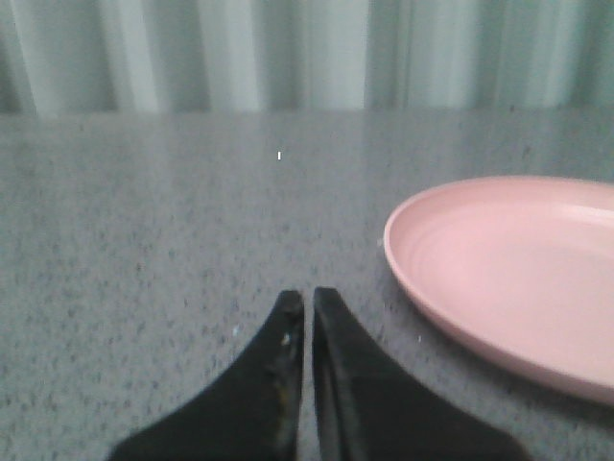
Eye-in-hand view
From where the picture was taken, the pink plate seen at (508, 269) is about 27cm away.
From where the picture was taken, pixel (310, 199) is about 38cm away.
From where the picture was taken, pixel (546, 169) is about 43cm away.
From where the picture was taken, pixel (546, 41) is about 64cm away.
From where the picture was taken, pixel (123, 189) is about 39cm away.
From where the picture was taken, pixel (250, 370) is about 8cm away.
